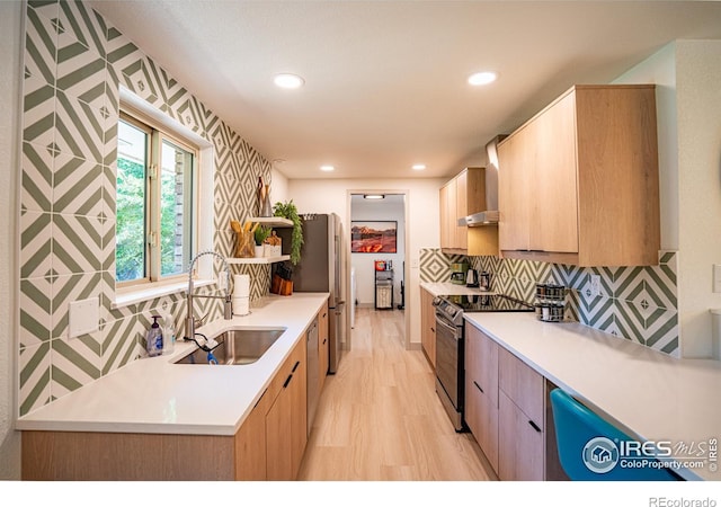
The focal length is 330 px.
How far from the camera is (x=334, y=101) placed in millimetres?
2100

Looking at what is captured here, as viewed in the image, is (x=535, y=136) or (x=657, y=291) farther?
(x=535, y=136)

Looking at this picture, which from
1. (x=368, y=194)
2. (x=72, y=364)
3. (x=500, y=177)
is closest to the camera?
(x=72, y=364)

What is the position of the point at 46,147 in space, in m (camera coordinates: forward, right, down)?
(1.10, -1.04, -0.35)

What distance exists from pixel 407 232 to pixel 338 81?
2.76 metres

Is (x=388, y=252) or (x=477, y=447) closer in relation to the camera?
(x=477, y=447)

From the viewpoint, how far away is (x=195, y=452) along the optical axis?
0.96 metres

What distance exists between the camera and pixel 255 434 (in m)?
1.14

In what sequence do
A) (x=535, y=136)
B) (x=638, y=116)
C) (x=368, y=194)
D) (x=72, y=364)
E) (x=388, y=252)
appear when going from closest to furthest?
(x=72, y=364), (x=638, y=116), (x=535, y=136), (x=368, y=194), (x=388, y=252)

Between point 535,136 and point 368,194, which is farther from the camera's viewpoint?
point 368,194

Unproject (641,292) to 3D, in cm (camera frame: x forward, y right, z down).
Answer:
(170, 144, 20)

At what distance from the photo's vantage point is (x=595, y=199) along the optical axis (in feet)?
5.11

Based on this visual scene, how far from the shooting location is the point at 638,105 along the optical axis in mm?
1567

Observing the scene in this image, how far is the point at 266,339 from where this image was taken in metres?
2.05

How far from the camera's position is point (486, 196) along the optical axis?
3068mm

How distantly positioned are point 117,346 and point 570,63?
98.4 inches

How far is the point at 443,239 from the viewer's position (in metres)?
4.22

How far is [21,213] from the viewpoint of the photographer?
1.03 m

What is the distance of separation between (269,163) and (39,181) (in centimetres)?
264

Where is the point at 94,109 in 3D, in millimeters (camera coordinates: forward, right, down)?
(1273, -1026, -553)

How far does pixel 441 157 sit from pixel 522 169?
4.66 ft

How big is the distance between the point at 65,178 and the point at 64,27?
0.54 m

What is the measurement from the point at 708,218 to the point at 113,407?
2.49m
